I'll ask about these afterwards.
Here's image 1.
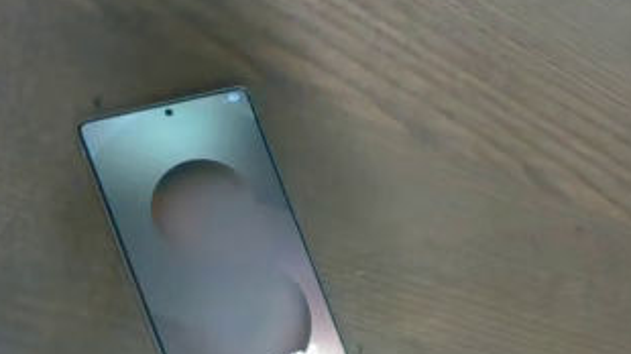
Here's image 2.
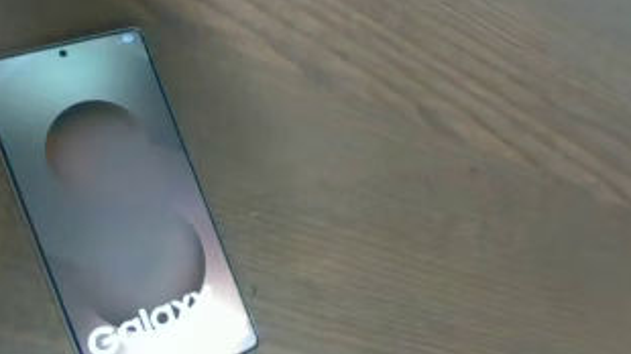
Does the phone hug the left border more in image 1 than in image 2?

no

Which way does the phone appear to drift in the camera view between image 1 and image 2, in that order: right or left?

left

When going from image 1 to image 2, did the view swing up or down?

down

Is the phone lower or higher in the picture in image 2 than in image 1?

higher

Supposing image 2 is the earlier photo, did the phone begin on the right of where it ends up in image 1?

no

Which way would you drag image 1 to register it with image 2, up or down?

up

